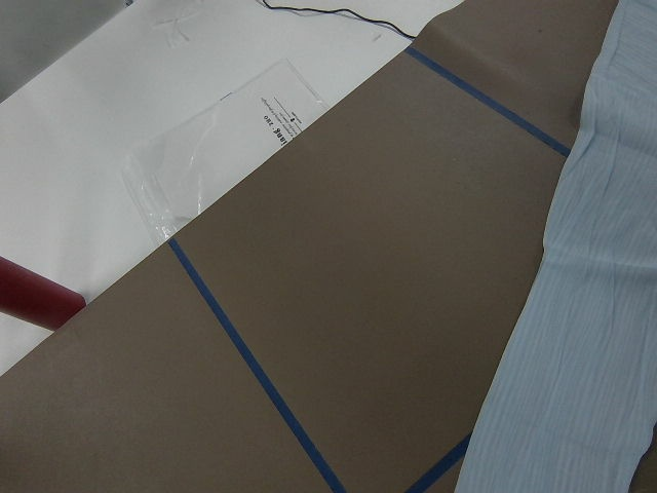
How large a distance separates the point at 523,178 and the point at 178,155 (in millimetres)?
558

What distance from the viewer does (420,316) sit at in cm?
47.7

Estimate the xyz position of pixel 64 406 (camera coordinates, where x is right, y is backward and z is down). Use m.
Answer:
(-0.301, -0.541, 0.178)

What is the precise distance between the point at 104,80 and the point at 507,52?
30.35 inches

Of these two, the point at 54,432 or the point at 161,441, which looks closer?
the point at 161,441

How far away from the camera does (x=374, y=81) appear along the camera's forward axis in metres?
0.625

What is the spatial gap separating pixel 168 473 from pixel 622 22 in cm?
71.5

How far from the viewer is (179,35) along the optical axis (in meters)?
0.952

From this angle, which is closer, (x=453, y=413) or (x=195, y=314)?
(x=453, y=413)

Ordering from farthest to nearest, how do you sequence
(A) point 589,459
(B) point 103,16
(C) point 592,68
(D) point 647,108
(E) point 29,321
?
(B) point 103,16 > (E) point 29,321 > (C) point 592,68 > (D) point 647,108 > (A) point 589,459

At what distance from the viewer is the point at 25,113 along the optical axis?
978 millimetres

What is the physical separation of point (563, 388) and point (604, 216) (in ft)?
0.583

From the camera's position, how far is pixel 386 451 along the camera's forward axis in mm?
433

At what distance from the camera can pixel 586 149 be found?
50.5cm

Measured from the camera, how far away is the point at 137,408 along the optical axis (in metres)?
0.516

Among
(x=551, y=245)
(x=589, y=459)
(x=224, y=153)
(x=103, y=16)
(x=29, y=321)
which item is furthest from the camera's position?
(x=103, y=16)

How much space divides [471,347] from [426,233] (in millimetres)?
130

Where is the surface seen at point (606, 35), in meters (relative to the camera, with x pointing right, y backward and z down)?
(0.328, -0.562, -0.253)

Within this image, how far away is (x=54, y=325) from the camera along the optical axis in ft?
2.246

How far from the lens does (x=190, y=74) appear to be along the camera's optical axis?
0.892 metres

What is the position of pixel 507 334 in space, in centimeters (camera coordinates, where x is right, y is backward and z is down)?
(16.8, -44.9, 8.0)

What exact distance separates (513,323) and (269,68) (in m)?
0.618

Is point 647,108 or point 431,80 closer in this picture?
point 647,108
